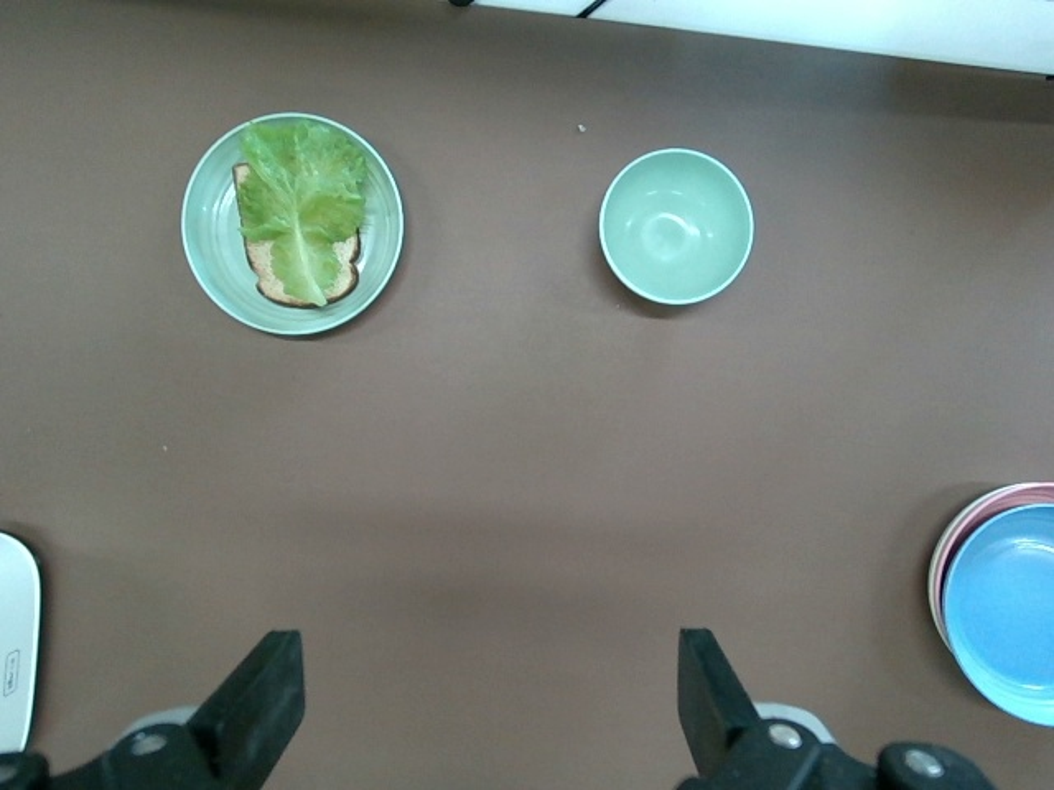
teleop here, will the green bowl at 676,213 fit between the pads at 18 centimeters open?
a: No
b: Yes
b
distance camera the green bowl at 676,213
a: 58.1 centimeters
b: 7.5 centimeters
c: 14.8 centimeters
d: 29.3 centimeters
a
